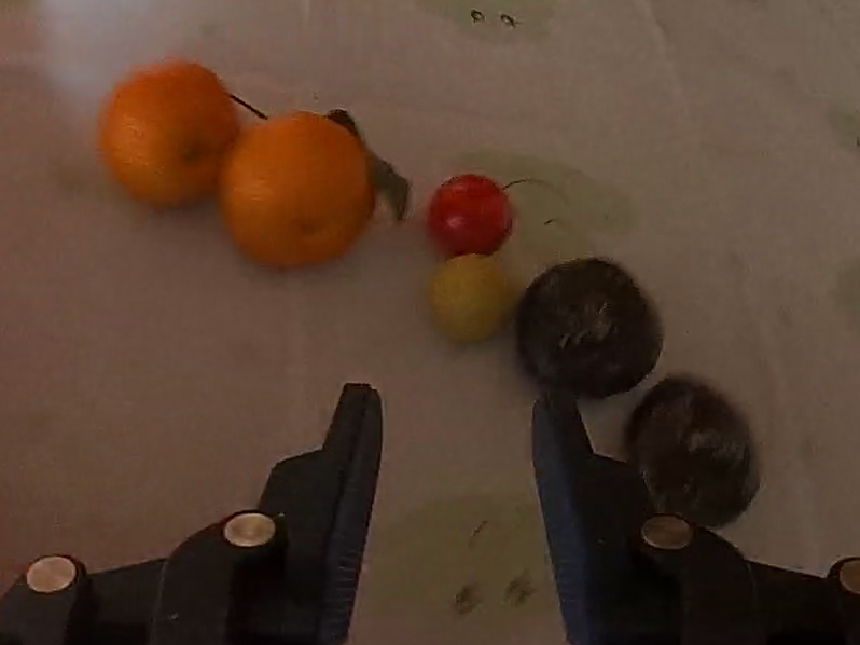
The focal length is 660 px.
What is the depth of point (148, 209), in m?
0.17
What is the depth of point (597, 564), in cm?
7.0
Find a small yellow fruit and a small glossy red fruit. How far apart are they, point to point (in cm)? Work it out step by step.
Small yellow fruit: pixel (468, 296), depth ≈ 18.1 cm
Small glossy red fruit: pixel (470, 213), depth ≈ 19.0 cm
Offset across the image ≈ 2.3 cm
Depth offset = 19.0 − 18.1 = 0.9 cm
Straight-line distance = √(offset across the image² + depth offset²) = √(2.3² + 0.9²) = 2.5 cm
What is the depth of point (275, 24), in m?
0.23
